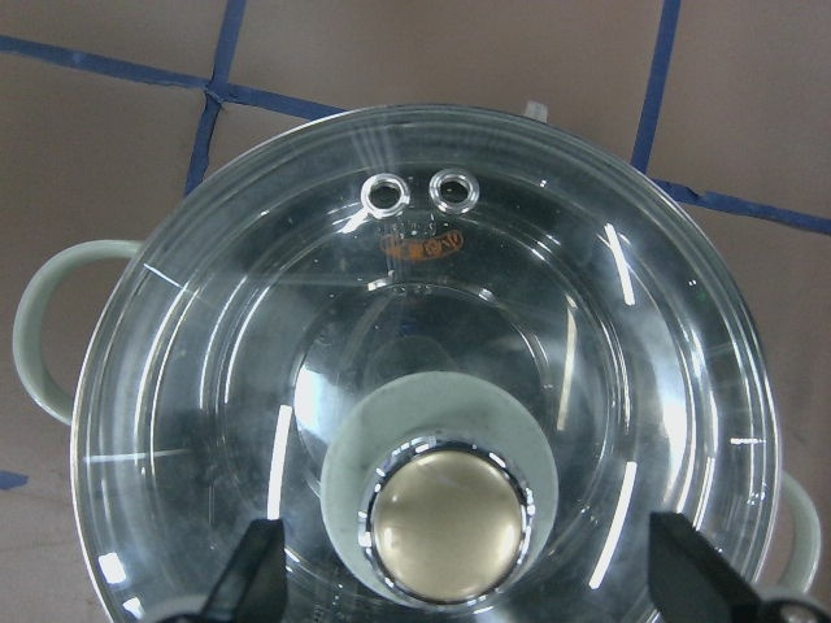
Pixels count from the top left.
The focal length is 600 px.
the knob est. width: 0.037 m
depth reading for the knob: 0.144 m
